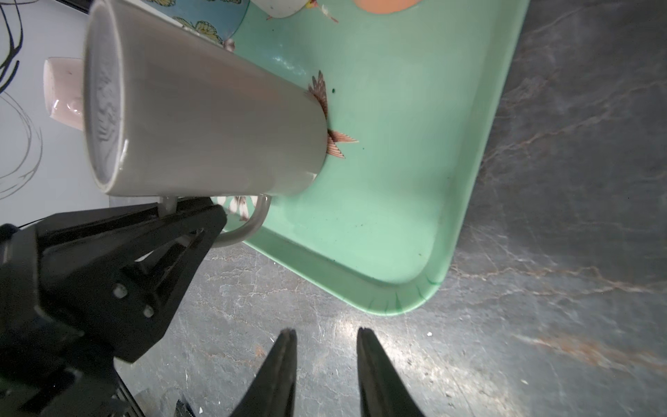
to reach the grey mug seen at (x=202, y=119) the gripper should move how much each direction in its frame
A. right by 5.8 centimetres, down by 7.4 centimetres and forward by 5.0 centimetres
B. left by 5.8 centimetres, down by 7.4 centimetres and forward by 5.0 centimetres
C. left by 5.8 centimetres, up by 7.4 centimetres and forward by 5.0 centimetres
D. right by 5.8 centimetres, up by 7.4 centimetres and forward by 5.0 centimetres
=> C. left by 5.8 centimetres, up by 7.4 centimetres and forward by 5.0 centimetres
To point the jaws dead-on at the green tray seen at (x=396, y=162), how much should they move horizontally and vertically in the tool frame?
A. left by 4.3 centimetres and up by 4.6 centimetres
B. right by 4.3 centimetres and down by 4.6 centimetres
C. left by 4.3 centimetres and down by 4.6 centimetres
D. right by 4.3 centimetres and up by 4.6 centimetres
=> D. right by 4.3 centimetres and up by 4.6 centimetres
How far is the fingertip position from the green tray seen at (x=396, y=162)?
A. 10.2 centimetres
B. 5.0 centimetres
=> A. 10.2 centimetres
